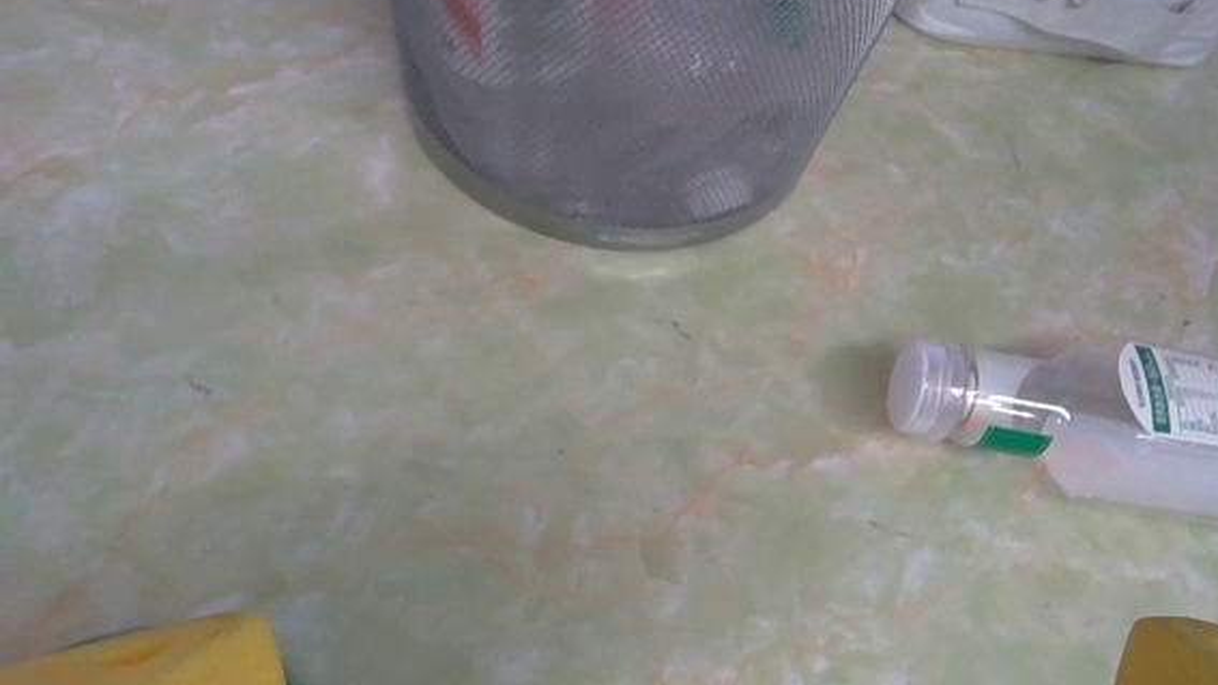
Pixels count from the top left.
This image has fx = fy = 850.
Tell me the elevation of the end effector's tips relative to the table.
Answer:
20.7 cm
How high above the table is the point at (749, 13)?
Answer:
12.7 cm
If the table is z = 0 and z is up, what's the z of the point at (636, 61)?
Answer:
10.5 cm
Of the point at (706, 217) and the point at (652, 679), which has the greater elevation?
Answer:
the point at (706, 217)
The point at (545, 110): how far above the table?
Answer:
7.4 cm
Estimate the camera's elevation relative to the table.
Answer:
30.0 cm
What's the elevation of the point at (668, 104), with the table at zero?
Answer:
8.7 cm
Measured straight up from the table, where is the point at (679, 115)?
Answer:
8.1 cm
